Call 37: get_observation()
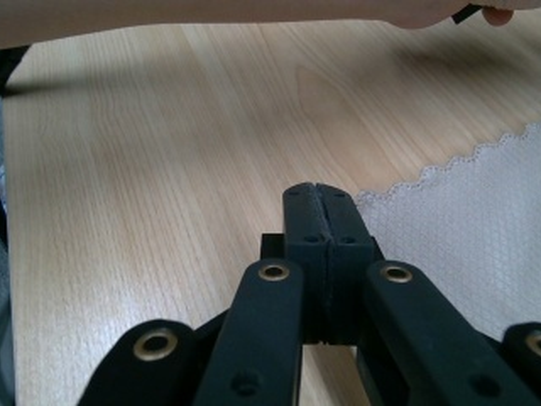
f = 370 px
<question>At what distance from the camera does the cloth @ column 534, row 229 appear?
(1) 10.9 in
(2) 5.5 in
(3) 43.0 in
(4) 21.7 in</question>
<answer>(2)</answer>
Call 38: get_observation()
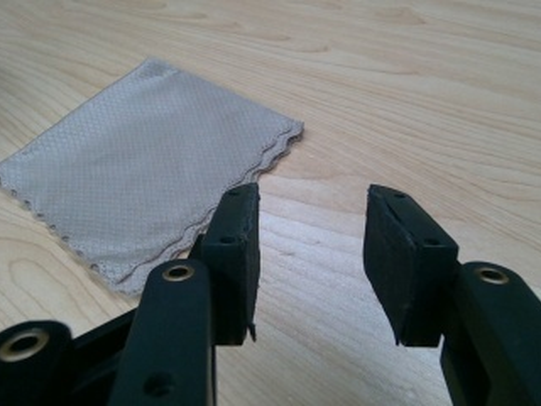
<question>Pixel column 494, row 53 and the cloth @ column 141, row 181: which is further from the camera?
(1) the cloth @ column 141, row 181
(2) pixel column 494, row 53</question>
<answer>(2)</answer>
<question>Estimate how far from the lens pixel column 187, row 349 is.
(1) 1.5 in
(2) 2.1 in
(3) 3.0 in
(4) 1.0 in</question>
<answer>(2)</answer>
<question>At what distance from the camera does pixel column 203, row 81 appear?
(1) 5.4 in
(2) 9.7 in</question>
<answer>(2)</answer>
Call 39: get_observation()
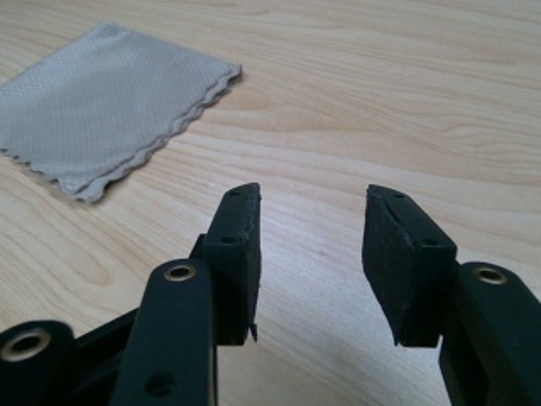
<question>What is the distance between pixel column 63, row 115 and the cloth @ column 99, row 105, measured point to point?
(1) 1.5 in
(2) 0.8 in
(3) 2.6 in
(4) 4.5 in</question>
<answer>(2)</answer>
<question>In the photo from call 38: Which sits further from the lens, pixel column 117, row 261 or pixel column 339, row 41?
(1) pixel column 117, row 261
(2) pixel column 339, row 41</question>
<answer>(2)</answer>
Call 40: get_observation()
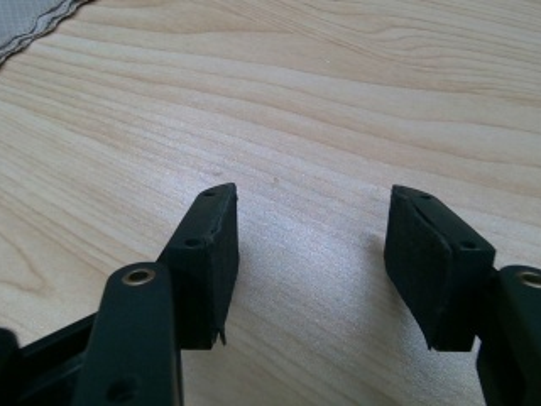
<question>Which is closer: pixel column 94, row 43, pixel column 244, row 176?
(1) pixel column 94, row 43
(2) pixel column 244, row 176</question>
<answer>(2)</answer>
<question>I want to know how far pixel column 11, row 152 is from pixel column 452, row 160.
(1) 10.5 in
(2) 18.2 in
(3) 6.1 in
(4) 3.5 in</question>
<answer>(3)</answer>
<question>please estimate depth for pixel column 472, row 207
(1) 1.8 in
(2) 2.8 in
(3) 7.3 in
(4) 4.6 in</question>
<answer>(4)</answer>
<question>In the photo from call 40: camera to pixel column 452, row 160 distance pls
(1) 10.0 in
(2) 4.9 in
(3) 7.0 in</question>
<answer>(2)</answer>
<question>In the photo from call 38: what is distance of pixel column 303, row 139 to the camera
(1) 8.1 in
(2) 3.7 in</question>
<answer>(1)</answer>
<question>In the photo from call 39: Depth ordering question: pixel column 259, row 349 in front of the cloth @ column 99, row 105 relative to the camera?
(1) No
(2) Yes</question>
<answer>(2)</answer>
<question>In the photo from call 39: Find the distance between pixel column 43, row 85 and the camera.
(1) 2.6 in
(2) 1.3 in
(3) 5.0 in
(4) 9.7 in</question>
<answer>(4)</answer>
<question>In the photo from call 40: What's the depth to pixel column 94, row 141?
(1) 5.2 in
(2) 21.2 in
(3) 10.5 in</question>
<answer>(1)</answer>
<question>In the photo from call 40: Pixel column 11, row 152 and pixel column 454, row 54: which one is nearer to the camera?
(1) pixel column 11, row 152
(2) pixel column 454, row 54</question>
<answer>(1)</answer>
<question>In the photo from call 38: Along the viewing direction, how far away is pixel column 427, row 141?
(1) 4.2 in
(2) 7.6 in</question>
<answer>(2)</answer>
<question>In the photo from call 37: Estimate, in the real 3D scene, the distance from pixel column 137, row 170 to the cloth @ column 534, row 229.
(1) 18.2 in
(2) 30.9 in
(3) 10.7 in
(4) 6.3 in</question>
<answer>(4)</answer>
